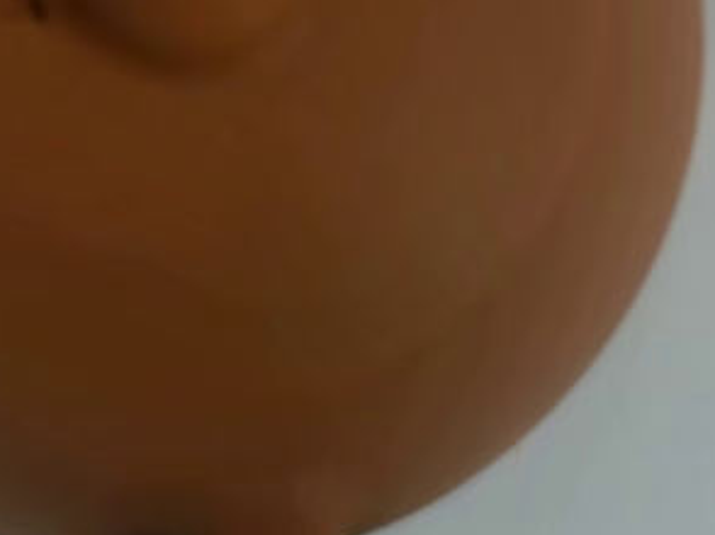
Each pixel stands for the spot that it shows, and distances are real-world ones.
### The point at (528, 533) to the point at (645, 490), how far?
Just about 3.5 centimetres.

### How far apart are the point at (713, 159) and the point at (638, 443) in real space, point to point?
Around 9.5 centimetres, point to point.

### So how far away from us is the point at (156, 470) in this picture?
The point at (156, 470) sits about 11.8 centimetres away.

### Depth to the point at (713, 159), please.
Close to 46.3 centimetres.

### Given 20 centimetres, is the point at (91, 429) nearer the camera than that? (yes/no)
yes

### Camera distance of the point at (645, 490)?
Approximately 41.9 centimetres.

